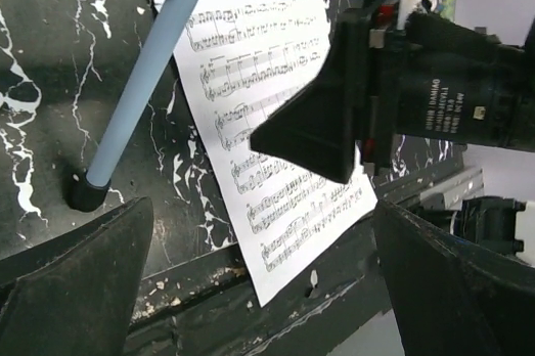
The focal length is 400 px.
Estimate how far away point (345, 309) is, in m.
0.457
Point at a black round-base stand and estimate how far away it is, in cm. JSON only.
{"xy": [85, 198], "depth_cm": 24.8}
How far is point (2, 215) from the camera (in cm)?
23.2
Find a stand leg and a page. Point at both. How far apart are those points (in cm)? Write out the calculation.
Stand leg: at (178, 4), depth ≈ 17.6 cm
Page: at (253, 43), depth ≈ 37.8 cm
Offset across the image ≈ 4.9 cm
Depth offset = 37.8 - 17.6 = 20.2 cm
Total distance = √(offset across the image² + depth offset²) = √(4.9² + 20.2²) = 20.8 cm
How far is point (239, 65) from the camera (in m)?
0.365
